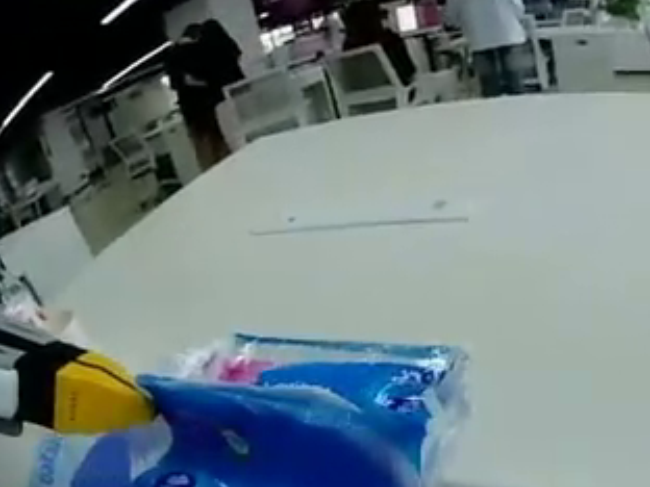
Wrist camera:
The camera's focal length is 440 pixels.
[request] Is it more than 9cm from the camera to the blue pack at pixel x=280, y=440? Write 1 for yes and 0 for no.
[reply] 1
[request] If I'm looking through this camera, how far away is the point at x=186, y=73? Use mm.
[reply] 3075mm
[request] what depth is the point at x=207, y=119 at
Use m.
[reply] 3.40m
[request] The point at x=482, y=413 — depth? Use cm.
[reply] 23cm
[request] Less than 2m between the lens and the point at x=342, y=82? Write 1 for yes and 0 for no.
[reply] 0
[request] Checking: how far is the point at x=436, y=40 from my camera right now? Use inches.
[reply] 122in
